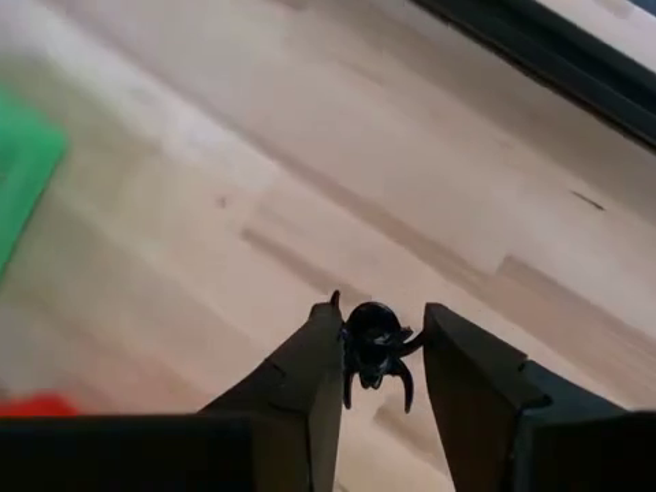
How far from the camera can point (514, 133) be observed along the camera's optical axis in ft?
0.635

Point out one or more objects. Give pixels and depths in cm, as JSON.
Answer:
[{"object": "tiny black spider-shaped trinket", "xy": [373, 335], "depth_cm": 10.6}]

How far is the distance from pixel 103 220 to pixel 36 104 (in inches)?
2.92

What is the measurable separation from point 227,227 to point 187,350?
7.6 cm

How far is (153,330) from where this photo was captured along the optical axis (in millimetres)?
256

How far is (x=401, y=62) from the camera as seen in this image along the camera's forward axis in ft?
0.659

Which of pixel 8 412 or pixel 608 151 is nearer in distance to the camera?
pixel 608 151

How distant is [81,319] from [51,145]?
10.0 cm

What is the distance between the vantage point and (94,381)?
0.272 meters

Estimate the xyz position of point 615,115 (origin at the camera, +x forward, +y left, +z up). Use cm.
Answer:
(17.9, -12.1, 5.5)

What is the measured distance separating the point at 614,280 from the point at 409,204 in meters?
0.099

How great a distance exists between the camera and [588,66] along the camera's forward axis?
0.565ft

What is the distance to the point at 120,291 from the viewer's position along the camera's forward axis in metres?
0.257

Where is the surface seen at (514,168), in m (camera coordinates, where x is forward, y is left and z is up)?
(0.196, -0.084, 0.035)

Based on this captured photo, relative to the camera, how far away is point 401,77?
0.662 ft

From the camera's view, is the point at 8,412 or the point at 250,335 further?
the point at 8,412

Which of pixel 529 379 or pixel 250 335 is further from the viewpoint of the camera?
pixel 250 335

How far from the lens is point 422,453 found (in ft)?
0.749
